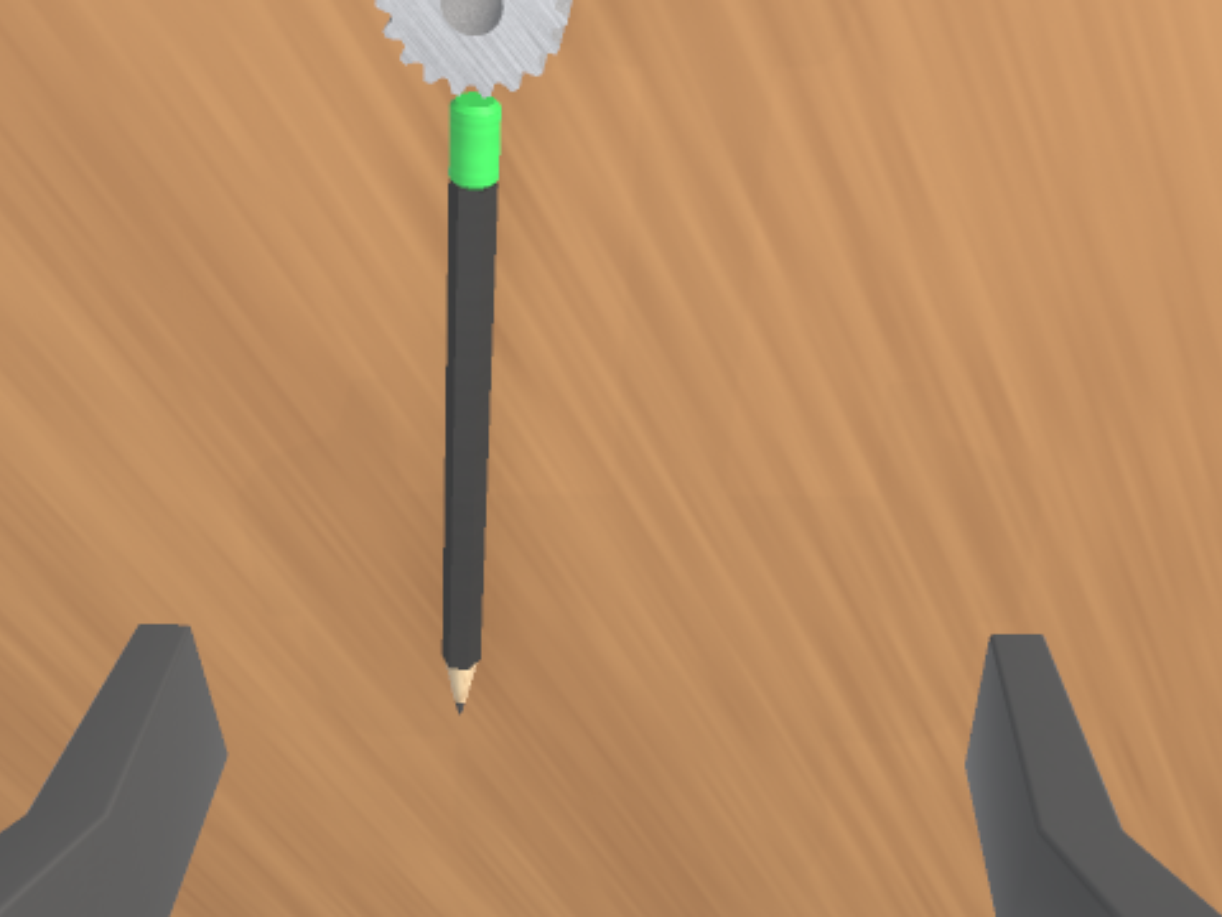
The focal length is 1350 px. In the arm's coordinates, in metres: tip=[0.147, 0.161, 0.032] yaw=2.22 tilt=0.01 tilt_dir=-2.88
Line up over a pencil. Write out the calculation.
Pencil: pixel (469, 375)
Going straight down, the gripper lands at: (631, 203)
Gap right in the picture ≈ -0.030 m
Gap up in the picture ≈ -0.031 m
Picture right, in the arm's axes = (cos(yaw), sin(yaw)) = (cos(2.22), sin(2.22)) = (-0.605, 0.797)
Picture up, in the arm's axes = (-sin(yaw), cos(yaw)) = (-0.797, -0.605)
Move = gap right × picture right + gap up × picture up = -0.030 × (-0.605, 0.797) + (-0.031) × (-0.797, -0.605) = (0.043, -0.005) m
Target = tip + move = (0.147, 0.161) + (0.043, -0.005) = (0.190, 0.156) m
Length of the move = √(0.043² + (-0.005)²) = 0.043 m
Already lined up (within 0.02 m)? 0.043 ≥ 0.02, so no
